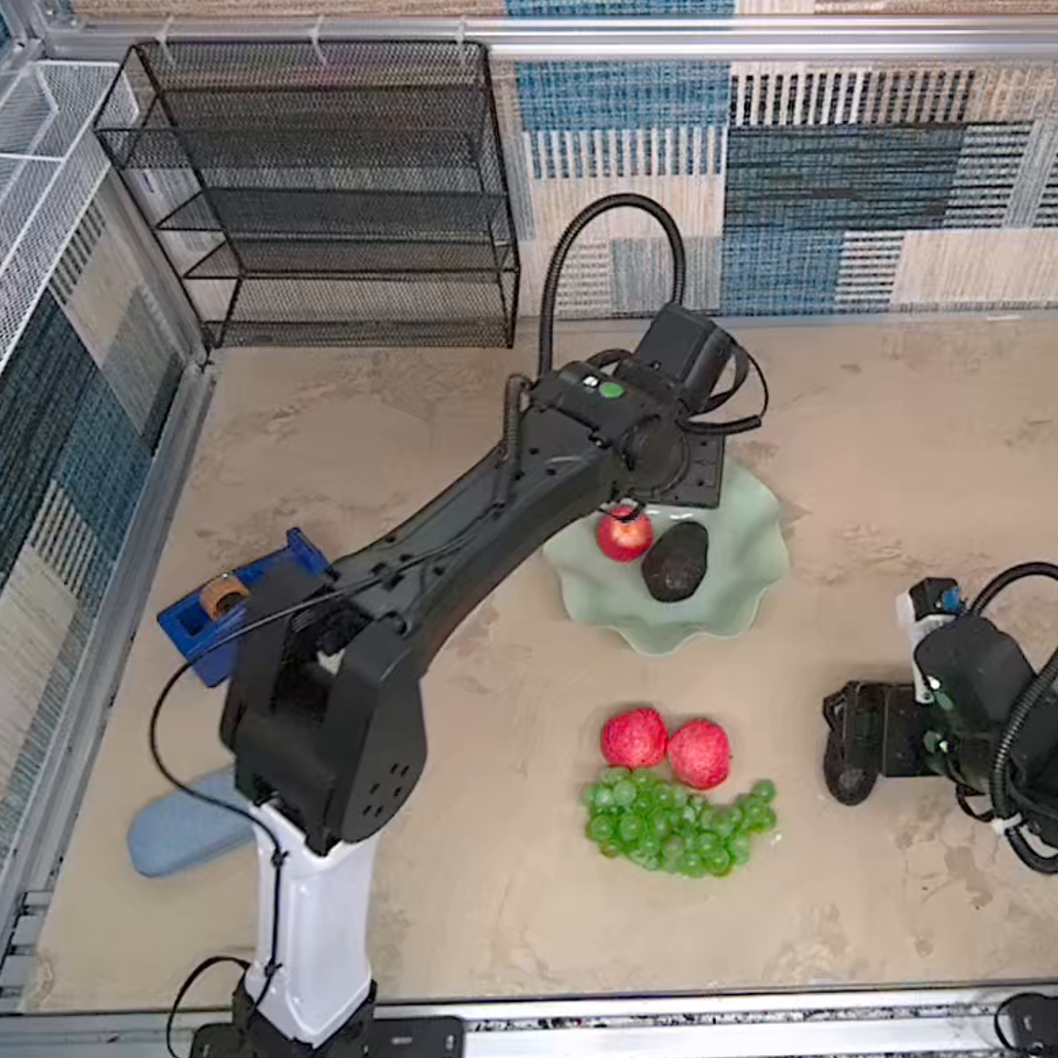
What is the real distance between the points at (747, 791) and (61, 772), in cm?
63.4
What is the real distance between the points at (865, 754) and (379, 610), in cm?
43.7
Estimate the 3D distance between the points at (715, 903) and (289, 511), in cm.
57.4
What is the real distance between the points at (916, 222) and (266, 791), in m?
0.915
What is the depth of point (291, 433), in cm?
114.4
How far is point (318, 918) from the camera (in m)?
0.576
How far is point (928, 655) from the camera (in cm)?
69.2
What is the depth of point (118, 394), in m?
1.100
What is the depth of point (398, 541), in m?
0.544
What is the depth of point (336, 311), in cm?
125.0
